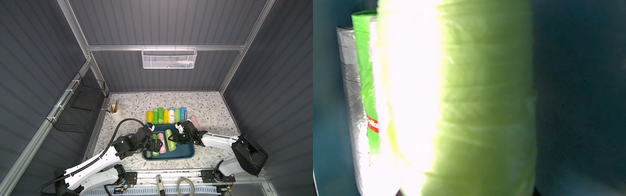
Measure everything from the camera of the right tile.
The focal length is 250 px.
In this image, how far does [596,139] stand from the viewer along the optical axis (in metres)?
0.105

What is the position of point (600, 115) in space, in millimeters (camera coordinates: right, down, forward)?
(52, 6, 101)

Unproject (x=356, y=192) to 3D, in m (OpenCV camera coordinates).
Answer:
(-0.111, 0.084, 0.266)

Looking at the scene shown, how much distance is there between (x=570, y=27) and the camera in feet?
0.318

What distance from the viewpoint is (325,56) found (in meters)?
0.214

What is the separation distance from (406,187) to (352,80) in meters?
0.152

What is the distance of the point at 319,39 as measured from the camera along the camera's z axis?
0.206 m

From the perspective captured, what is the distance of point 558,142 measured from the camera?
11.9 cm

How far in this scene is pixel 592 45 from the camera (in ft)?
0.306

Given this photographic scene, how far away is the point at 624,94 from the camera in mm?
92

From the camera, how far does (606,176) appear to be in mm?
107

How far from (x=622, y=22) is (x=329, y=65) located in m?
0.222

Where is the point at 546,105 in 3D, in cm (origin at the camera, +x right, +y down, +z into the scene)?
(3.6, 0.2, 11.8)

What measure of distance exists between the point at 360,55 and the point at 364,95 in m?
0.028

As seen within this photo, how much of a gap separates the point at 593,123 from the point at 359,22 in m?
0.148

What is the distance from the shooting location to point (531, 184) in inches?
2.89

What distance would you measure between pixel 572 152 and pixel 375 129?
134 mm
